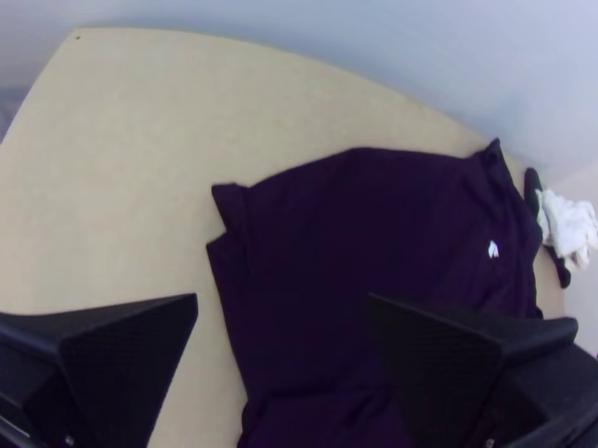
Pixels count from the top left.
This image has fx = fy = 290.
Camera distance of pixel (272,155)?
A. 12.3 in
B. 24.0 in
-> A
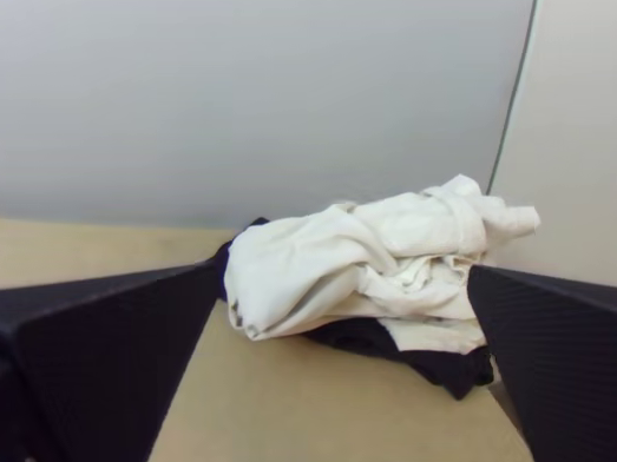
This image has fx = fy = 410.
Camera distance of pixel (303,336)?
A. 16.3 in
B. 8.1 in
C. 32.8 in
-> A
